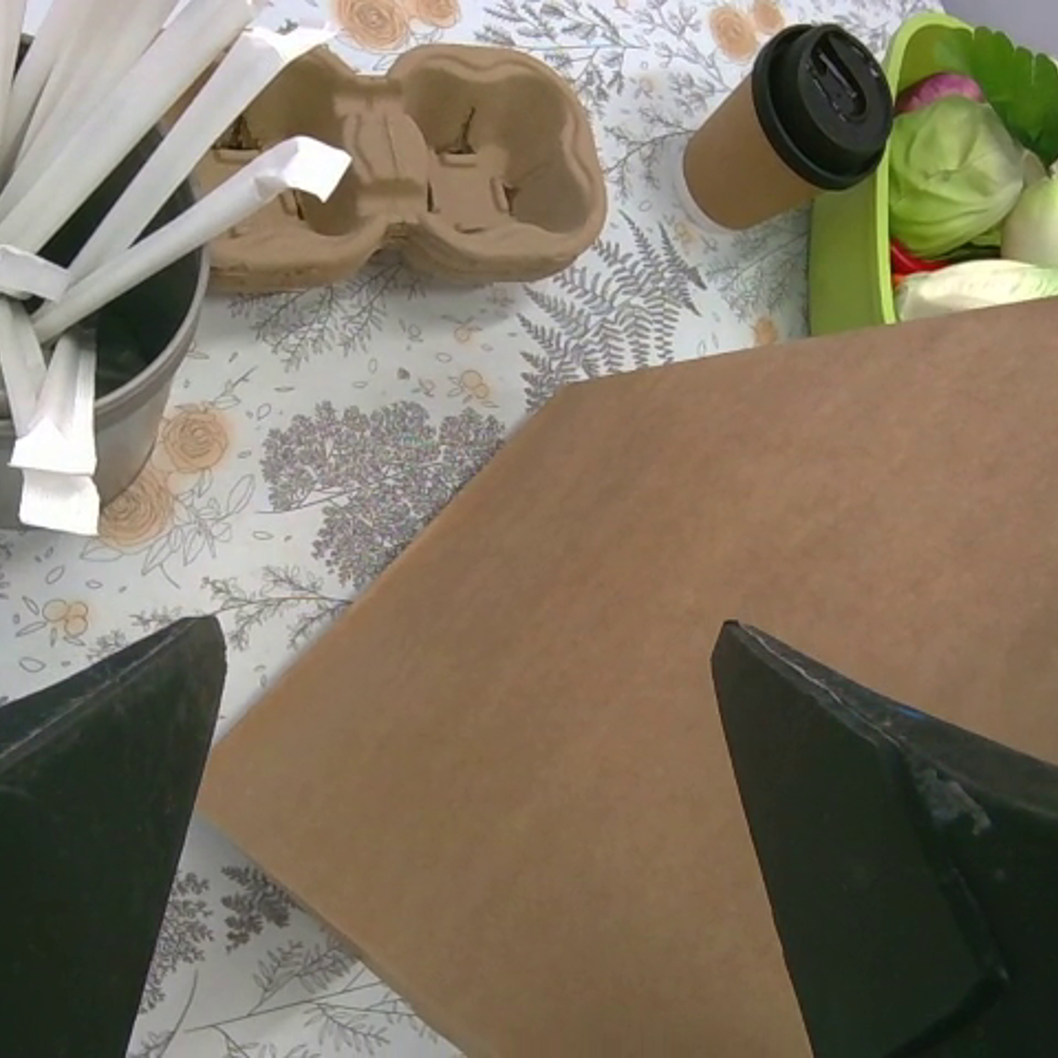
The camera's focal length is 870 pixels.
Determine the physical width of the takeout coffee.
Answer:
Approx. 7.8cm.
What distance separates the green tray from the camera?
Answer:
Approx. 50.5cm.
